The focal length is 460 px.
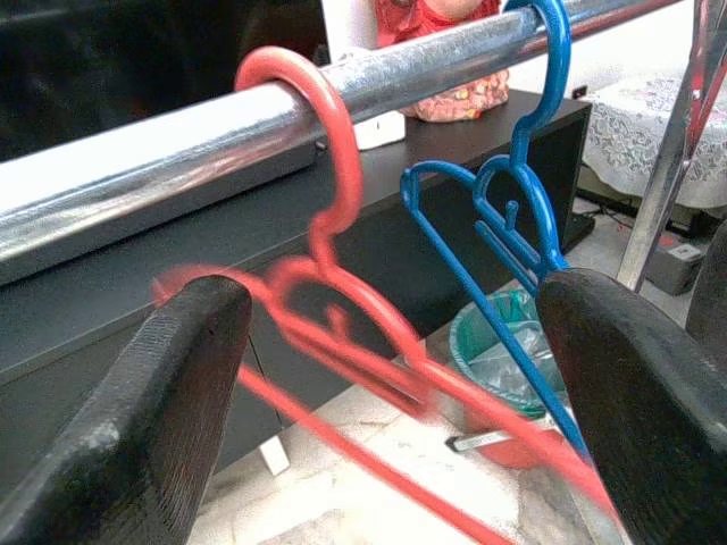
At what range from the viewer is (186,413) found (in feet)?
0.222

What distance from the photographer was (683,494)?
2.37 inches

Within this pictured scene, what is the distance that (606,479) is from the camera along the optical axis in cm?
7.7

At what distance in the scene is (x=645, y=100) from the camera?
4.325 ft

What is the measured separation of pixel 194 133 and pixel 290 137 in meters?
0.025

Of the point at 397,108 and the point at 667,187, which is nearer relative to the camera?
the point at 397,108

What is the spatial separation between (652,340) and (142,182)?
10.8cm

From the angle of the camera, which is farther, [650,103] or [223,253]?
[650,103]

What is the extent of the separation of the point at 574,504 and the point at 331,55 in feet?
2.869

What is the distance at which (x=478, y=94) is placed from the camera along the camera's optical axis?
0.822 meters

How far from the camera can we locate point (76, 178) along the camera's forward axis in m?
0.103

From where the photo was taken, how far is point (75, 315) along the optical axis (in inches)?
19.26

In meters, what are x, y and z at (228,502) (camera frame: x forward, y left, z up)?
(0.839, 0.252, -0.418)

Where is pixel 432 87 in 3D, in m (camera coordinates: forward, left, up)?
(0.149, -0.020, 0.058)

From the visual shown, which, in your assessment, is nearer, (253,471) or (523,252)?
(523,252)

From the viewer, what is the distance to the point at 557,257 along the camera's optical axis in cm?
21.5

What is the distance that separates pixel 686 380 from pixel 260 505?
901mm

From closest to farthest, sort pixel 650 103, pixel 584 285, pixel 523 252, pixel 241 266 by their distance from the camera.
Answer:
pixel 584 285
pixel 523 252
pixel 241 266
pixel 650 103

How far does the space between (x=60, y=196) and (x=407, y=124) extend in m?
0.783

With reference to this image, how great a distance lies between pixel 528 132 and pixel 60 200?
0.186 meters

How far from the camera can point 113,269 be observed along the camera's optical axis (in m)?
0.550

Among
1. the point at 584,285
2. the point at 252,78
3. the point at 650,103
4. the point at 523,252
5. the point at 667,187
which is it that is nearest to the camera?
the point at 584,285

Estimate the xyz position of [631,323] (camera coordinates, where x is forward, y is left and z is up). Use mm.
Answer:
(72, -41, -8)
